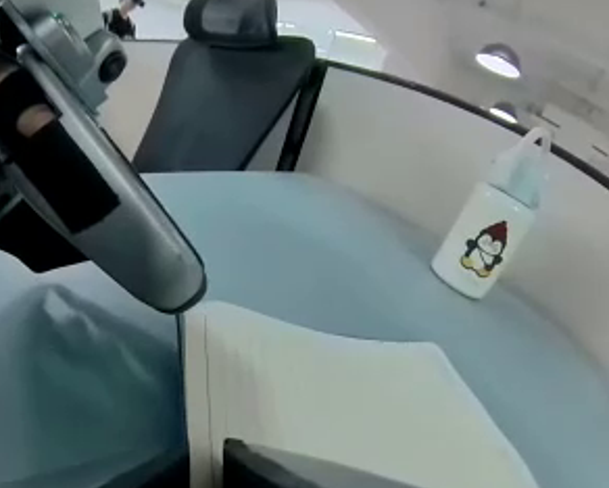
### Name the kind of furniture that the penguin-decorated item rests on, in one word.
Table

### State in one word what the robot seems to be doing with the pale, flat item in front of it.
Folding

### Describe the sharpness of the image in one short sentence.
The image is somewhat soft and blurry.

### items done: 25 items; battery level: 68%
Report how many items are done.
25 items

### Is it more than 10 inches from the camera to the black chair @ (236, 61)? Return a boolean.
true

